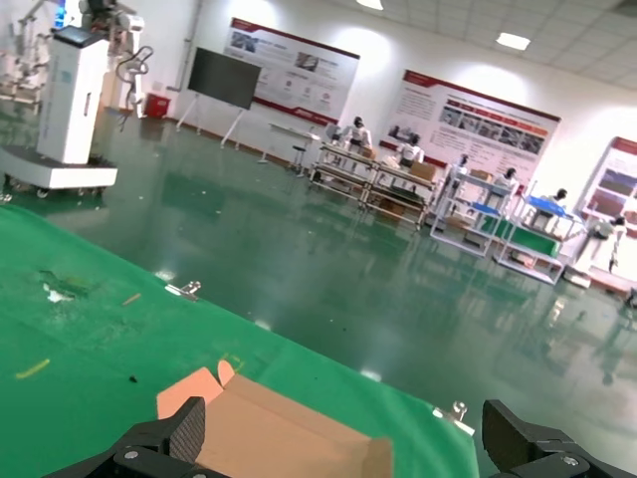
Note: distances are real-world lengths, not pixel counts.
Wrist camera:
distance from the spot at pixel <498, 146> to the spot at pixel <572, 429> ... 4.92 m.
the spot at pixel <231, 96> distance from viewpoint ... 6.69 m.
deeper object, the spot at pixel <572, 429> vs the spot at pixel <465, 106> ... The spot at pixel <465, 106>.
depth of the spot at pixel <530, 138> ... 6.10 m.
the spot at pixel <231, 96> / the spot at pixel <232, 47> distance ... 0.92 m.
